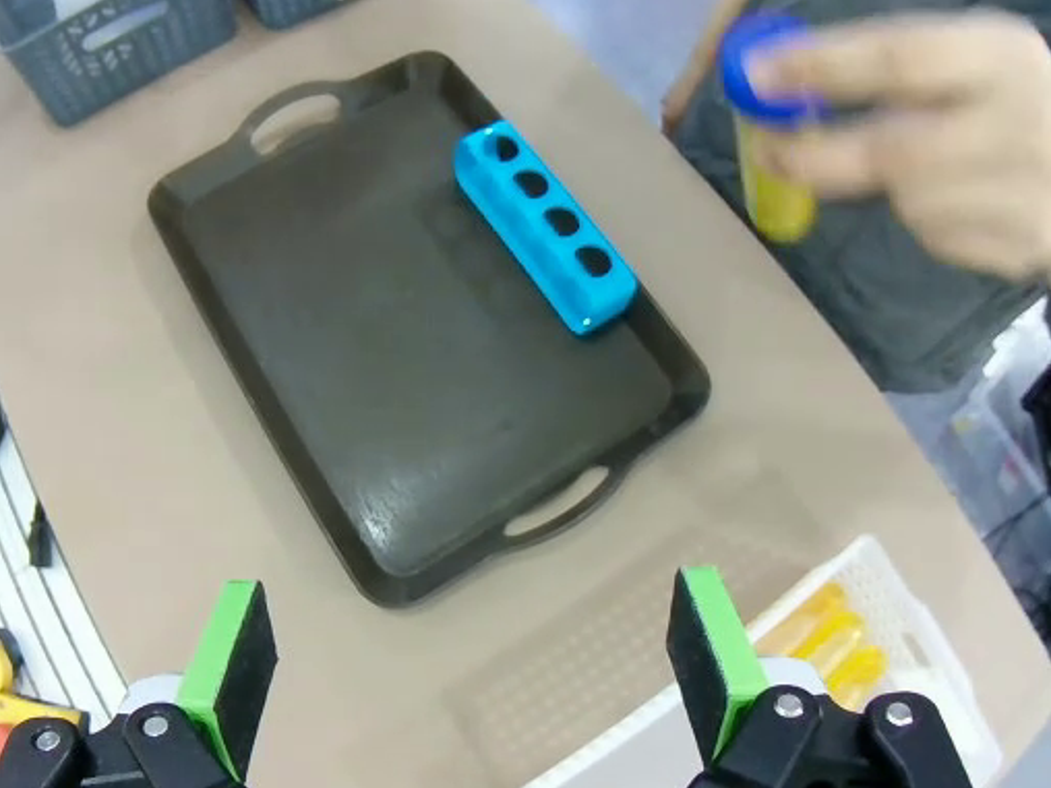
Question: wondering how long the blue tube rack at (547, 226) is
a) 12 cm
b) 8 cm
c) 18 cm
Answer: c

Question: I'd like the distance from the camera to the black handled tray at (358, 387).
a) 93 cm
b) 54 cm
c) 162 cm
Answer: b

